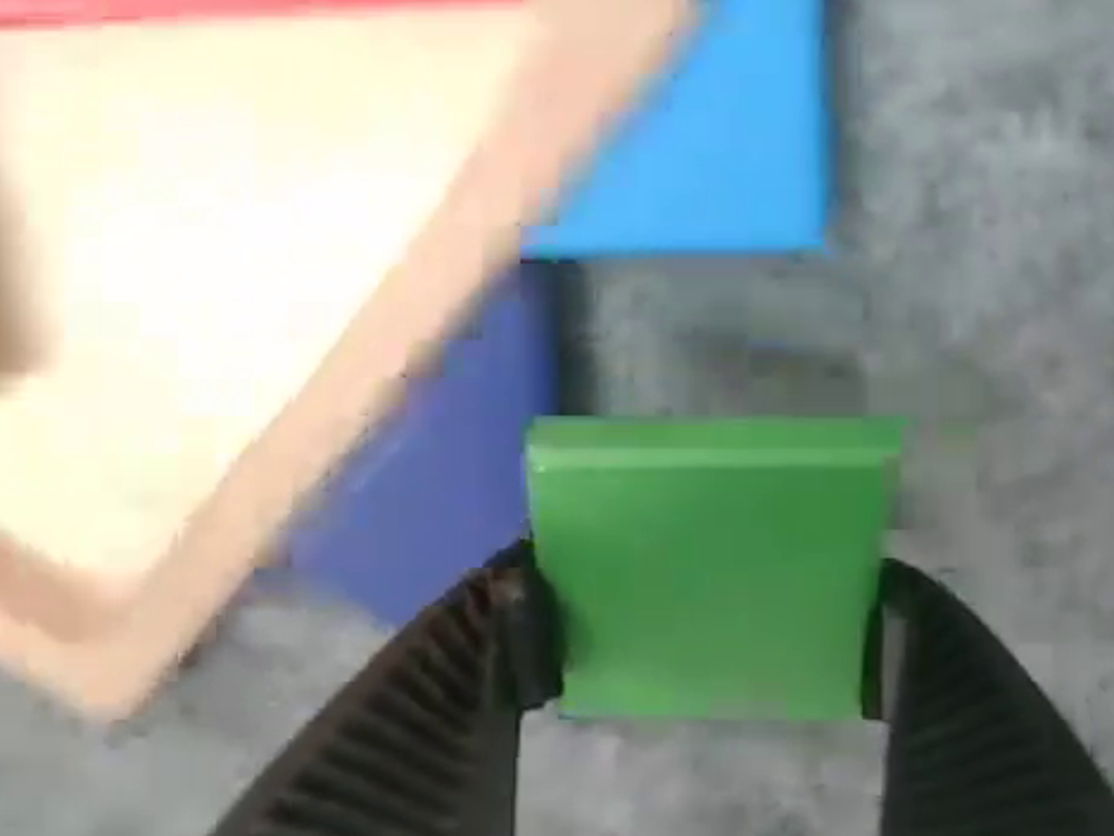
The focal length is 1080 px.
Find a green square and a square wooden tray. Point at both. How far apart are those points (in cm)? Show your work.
Green square: at (706, 568), depth: about 11.4 cm
Square wooden tray: at (435, 312), depth: about 11.4 cm
Gap across the image: about 3.9 cm
Depth gap = 11.4 - 11.4 = 0.0 cm
Straight-line distance = sqrt(gap across the image^2 + depth gap^2) = sqrt(3.9^2 + 0.0^2) = 3.9 cm
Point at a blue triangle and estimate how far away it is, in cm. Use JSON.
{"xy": [723, 110], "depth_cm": 10.6}
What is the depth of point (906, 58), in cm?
11.1
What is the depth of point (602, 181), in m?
0.110
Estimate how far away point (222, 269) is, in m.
0.120
